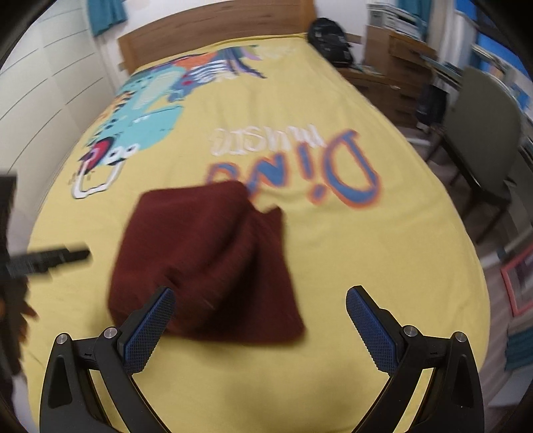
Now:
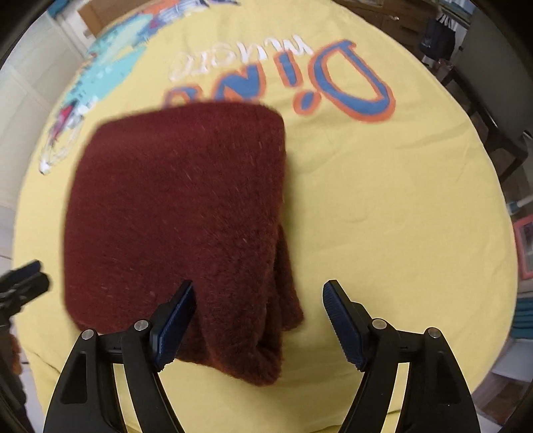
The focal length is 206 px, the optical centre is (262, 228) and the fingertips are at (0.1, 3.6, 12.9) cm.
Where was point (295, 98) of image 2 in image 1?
[309, 189]
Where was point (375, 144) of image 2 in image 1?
[363, 225]
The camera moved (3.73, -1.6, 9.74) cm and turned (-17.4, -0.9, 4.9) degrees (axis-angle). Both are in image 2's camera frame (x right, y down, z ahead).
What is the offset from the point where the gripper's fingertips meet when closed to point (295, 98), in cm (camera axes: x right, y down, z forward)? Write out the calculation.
In image 1: (309, 189)
Lens distortion: too large to triangulate
Depth ≈ 21.5 cm
Right of the camera ≈ 4.1 cm
Down from the camera ≈ -16.0 cm
From the fingertips = (right, down, depth) - fingertips = (4.1, -16.0, 21.5) - (0.1, 3.6, 12.9) = (4.0, -19.6, 8.6) cm
If I closed now, would that point be between the fingertips? no
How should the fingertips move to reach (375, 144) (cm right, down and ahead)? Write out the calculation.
In image 1: (363, 225)
Lens distortion: too large to triangulate
Depth ≈ 19.6 cm
Right of the camera ≈ 12.9 cm
Down from the camera ≈ -9.6 cm
From the fingertips = (right, down, depth) - fingertips = (12.9, -9.6, 19.6) - (0.1, 3.6, 12.9) = (12.8, -13.2, 6.7) cm
If I closed now, would that point be between the fingertips? no
